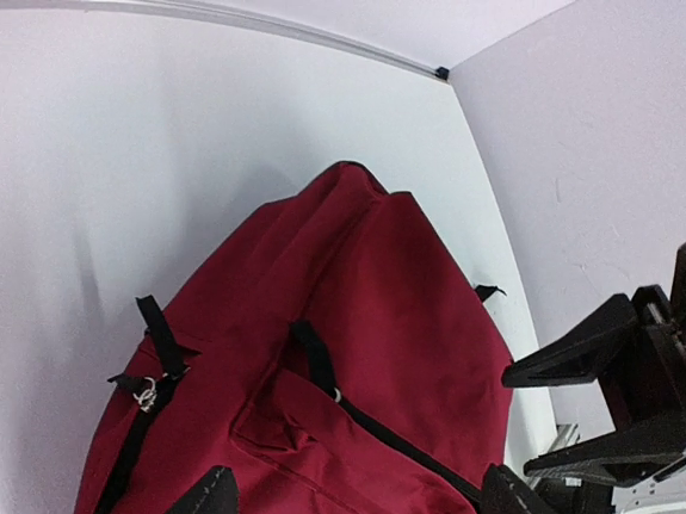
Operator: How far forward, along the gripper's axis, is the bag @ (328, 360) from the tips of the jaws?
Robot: The approach depth from the fingertips to the bag is about 9.4 cm.
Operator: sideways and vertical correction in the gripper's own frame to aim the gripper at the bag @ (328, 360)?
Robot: To center the bag @ (328, 360) on the tool axis, the gripper moves 1.8 cm to the left and 3.1 cm down.
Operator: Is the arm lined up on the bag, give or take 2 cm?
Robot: no
